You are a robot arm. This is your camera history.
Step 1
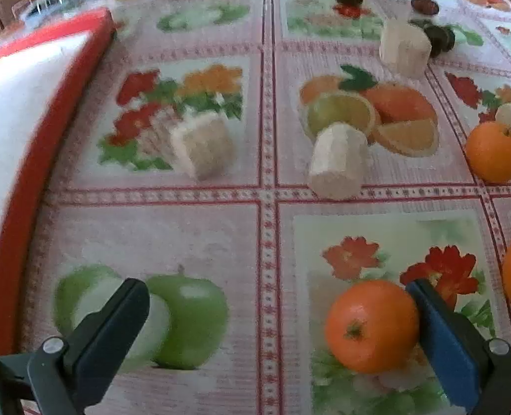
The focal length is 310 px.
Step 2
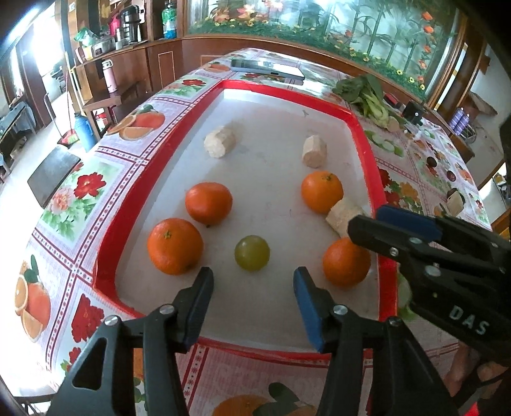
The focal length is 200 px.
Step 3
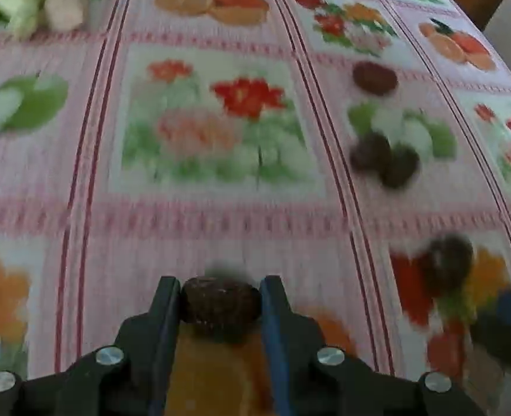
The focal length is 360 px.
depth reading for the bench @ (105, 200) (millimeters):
138
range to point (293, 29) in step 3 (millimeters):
238
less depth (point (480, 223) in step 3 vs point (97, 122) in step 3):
point (97, 122) in step 3
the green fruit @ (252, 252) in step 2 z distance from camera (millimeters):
118
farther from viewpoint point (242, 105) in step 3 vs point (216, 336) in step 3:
point (242, 105) in step 3
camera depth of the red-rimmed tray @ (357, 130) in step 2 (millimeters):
216
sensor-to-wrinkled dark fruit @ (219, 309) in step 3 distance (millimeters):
112
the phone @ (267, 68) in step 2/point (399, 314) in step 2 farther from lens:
phone @ (267, 68) in step 2
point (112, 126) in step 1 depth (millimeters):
173
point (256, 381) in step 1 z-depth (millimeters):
104
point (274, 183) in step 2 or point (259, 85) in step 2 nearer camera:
point (274, 183) in step 2
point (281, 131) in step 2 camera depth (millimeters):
220
